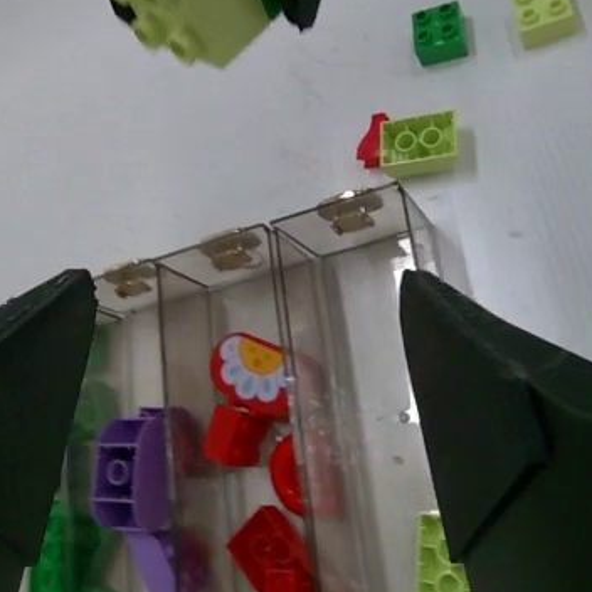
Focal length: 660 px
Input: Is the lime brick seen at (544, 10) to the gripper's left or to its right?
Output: Right.
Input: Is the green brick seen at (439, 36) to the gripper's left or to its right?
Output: Right.
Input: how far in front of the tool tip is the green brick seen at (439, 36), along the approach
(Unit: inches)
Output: 11.0 in.
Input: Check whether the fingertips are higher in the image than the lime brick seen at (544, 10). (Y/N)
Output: N.
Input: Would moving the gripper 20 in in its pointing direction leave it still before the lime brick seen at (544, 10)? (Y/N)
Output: N.
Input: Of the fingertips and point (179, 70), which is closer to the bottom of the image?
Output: The fingertips.
